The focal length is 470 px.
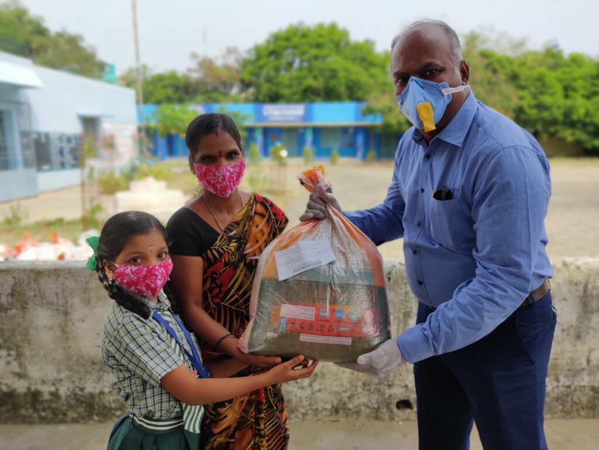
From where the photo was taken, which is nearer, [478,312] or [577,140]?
[478,312]

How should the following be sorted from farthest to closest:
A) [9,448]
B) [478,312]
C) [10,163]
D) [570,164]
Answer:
[570,164] → [10,163] → [9,448] → [478,312]

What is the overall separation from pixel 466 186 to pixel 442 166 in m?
0.13

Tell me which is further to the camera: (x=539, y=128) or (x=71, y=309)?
(x=539, y=128)

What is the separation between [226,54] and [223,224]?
40.3 meters

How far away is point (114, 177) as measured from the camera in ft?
44.8

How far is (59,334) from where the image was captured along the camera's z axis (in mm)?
2650

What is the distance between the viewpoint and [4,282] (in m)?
2.58

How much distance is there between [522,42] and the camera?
38.9 meters

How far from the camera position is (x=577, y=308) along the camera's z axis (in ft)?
8.54

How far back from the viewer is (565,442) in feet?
8.21

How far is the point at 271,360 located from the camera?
60.9 inches

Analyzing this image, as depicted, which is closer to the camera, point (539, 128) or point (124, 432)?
point (124, 432)

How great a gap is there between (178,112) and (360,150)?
13192mm

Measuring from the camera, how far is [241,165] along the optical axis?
1.75 m

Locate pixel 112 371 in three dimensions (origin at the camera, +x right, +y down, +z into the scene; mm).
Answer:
(-599, 470, 1522)

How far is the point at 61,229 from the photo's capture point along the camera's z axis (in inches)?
385

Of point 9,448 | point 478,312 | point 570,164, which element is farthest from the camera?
point 570,164

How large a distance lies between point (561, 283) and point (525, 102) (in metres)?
28.3

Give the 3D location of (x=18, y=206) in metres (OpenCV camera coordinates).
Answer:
(-6.31, -0.41, 10.66)

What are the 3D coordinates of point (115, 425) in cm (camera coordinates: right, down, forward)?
(-64, 70, 166)

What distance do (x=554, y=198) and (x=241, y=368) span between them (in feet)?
46.6

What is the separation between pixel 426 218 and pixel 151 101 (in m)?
38.7
